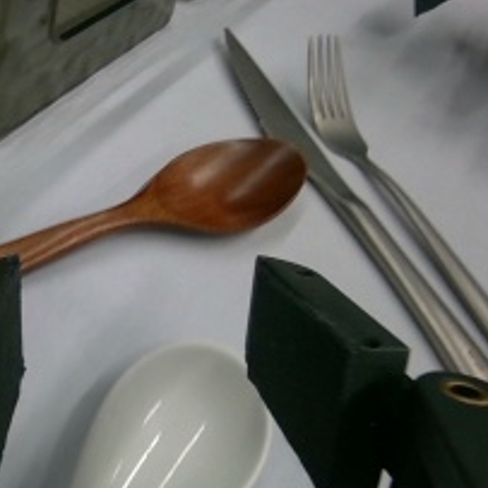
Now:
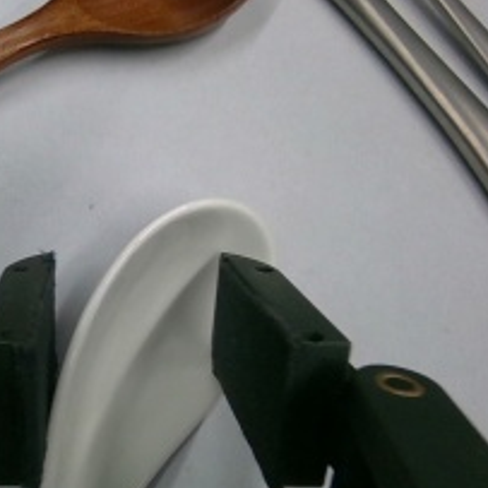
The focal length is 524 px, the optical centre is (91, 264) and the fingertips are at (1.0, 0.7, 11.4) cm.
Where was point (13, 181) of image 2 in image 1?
[95, 325]
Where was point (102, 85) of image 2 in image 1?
[167, 259]
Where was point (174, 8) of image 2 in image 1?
[225, 210]
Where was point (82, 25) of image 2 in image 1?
[160, 215]
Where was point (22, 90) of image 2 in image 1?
[108, 255]
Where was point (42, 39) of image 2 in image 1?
[130, 222]
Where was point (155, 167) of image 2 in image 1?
[201, 329]
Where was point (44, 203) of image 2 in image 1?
[116, 345]
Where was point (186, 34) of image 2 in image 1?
[234, 232]
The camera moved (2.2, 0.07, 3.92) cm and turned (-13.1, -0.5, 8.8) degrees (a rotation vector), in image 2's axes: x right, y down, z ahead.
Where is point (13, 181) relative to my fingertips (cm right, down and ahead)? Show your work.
In image 1: (95, 325)
Lens distortion: small
With the camera's turn undone = (95, 325) rotated by (13.1, 0.5, -8.8) degrees = (100, 203)
Shift in x = 100 - 13 = 87 px
Pixels from centre = 100 - 91 = 9 px
Depth = (focal length · move right - pixels from centre · move ahead) / shift = (524 · 2.2 - 9 · 3.92) / 87 = (1152.8 - 35.28) / 87 = 1117.52 / 87 = 12.8 cm
Right of the camera = (x - centre x) · depth / focal length = (13 - 91) · 12.8 / 524 = -1.9 cm
Down from the camera = (y - centre y) · depth / focal length = (181 - 264) · 12.8 / 524 = -2.0 cm
Offset = (right, down, depth) - fingertips = (-1.9, -2.0, 12.8) - (1.0, 0.7, 11.4) = (-2.9, -2.7, 1.4) cm
Between the fingers? no
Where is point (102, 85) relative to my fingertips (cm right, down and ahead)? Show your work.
In image 1: (167, 259)
Lens distortion: small
With the camera's turn undone = (167, 259) rotated by (13.1, 0.5, -8.8) degrees = (163, 125)
Shift in x = 163 - 102 = 61 px
Pixels from centre = 163 - 91 = 72 px
Depth = (focal length · move right - pixels from centre · move ahead) / shift = (524 · 2.2 - 72 · 3.92) / 61 = (1152.8 - 282.24) / 61 = 870.56 / 61 = 14.3 cm
Right of the camera = (x - centre x) · depth / focal length = (102 - 91) · 14.3 / 524 = 0.3 cm
Down from the camera = (y - centre y) · depth / focal length = (85 - 264) · 14.3 / 524 = -4.9 cm
Offset = (right, down, depth) - fingertips = (0.3, -4.9, 14.3) - (1.0, 0.7, 11.4) = (-0.7, -5.6, 2.9) cm
Between the fingers? no
